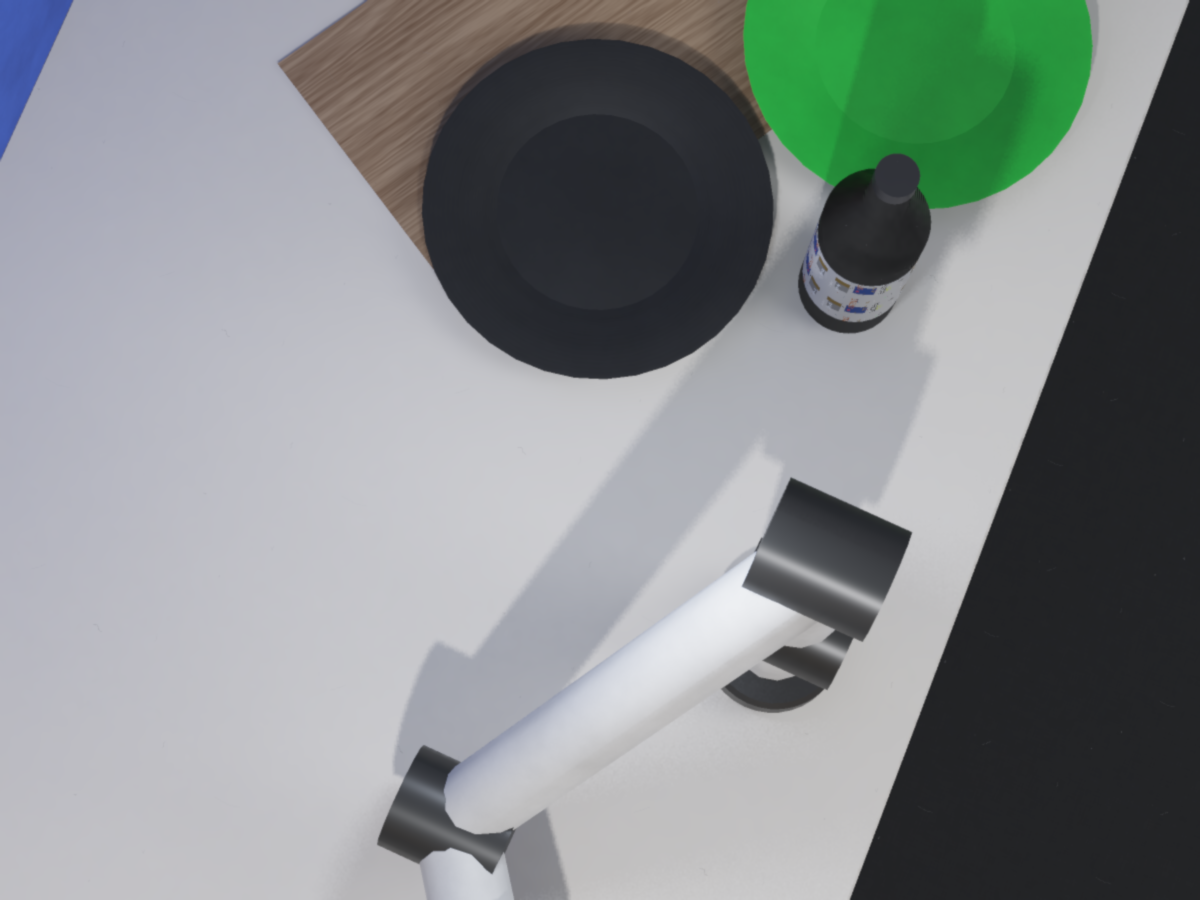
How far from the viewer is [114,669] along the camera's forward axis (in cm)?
214.4

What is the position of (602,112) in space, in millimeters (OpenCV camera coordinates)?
(2, -257, 2224)

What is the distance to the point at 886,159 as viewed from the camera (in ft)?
6.290

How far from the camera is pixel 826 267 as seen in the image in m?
2.068

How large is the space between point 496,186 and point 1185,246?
1.184 m

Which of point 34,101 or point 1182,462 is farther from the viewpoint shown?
point 1182,462

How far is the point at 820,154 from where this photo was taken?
2.210 meters

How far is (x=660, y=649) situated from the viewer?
6.172ft

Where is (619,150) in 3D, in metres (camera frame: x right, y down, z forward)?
(0.015, -0.228, 2.220)

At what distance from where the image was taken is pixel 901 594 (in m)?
2.169

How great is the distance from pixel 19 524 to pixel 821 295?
24.26 inches

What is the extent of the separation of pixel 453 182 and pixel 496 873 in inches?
20.87

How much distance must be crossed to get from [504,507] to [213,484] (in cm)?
21.7

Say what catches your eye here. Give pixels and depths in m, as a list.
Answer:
- bottle (865, 246): 1.999 m

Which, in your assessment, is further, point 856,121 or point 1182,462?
point 1182,462

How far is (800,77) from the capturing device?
2.229 m

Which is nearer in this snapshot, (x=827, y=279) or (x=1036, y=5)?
(x=827, y=279)

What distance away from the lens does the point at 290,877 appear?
2120 millimetres
